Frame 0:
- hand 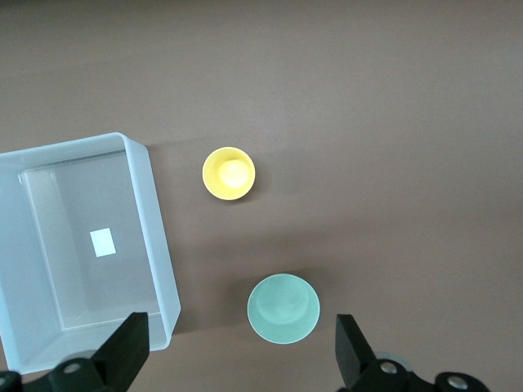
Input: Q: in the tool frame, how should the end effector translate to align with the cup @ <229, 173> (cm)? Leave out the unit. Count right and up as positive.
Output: (-4.8, 7.3)
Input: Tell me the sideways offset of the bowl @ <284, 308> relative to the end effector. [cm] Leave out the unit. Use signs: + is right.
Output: 4.6
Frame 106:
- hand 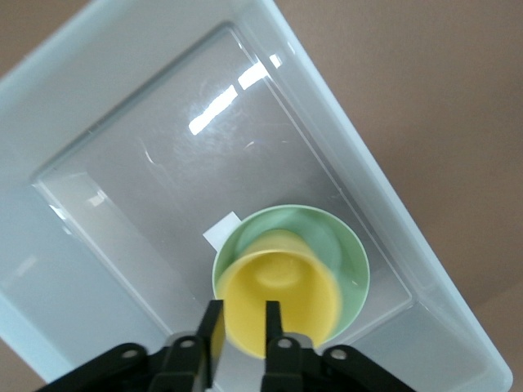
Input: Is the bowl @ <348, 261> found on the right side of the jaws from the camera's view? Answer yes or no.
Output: Yes.
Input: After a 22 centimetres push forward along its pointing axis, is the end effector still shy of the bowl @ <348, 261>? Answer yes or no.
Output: No.
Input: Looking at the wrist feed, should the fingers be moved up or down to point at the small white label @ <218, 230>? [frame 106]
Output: up
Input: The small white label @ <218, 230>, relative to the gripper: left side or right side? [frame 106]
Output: left
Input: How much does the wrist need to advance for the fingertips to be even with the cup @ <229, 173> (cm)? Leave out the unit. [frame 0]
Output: 37.1
